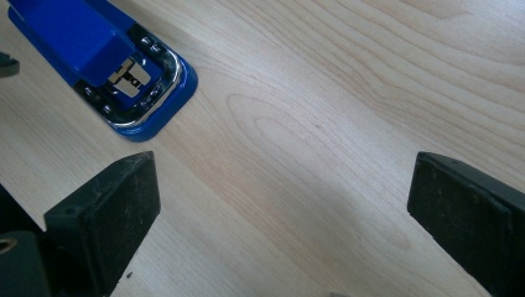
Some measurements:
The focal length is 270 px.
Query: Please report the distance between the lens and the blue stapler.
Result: About 0.125 meters
